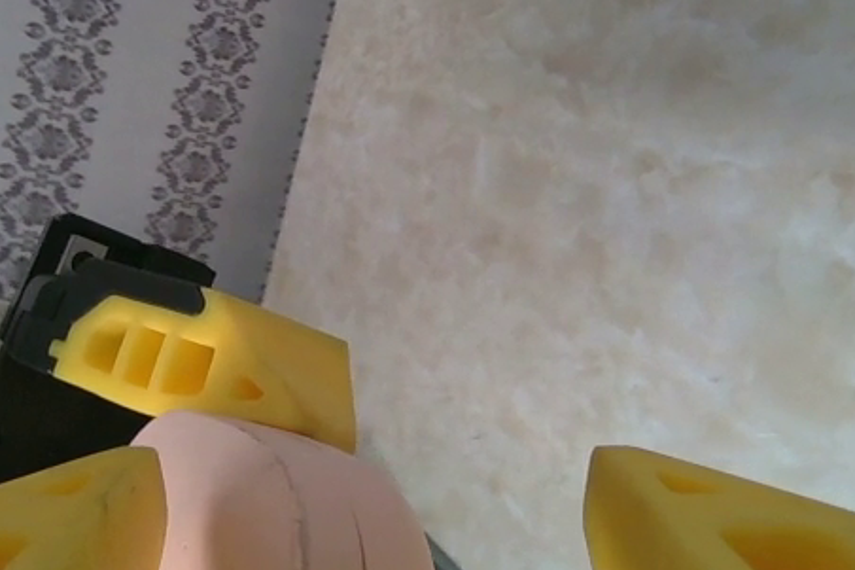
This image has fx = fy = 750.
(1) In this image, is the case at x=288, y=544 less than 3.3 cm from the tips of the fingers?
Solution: Yes.
